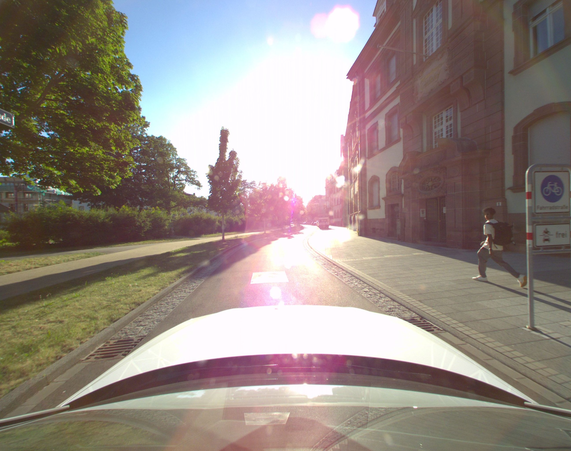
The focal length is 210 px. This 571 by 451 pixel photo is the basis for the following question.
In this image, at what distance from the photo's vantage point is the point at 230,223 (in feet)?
103

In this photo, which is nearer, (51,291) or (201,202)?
(51,291)

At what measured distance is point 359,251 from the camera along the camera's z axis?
10.1 meters

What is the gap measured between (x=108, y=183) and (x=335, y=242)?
12289 mm

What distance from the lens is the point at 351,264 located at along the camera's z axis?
298 inches

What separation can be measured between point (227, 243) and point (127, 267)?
830 cm

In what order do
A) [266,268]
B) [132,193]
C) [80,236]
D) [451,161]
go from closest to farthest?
[266,268] < [451,161] < [80,236] < [132,193]

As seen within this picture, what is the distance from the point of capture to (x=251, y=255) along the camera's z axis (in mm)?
9977

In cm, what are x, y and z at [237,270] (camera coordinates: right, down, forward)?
(-169, 148, 692)

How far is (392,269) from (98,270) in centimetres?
894

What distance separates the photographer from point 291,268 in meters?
6.98

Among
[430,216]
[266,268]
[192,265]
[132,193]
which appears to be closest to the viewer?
[266,268]

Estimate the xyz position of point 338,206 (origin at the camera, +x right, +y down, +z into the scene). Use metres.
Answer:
(15.60, -5.44, 67.87)

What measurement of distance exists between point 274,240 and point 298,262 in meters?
9.31

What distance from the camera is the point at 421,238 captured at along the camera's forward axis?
11990 millimetres

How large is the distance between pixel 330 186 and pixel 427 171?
2639 inches

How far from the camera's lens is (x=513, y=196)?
319 inches

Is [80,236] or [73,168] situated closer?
[73,168]

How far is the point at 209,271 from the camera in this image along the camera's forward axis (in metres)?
7.07

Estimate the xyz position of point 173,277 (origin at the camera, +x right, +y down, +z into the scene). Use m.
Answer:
(-3.26, 1.48, 6.03)

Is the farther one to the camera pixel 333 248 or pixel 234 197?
pixel 234 197

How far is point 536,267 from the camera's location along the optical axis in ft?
19.0

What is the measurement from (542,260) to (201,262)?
36.5 ft
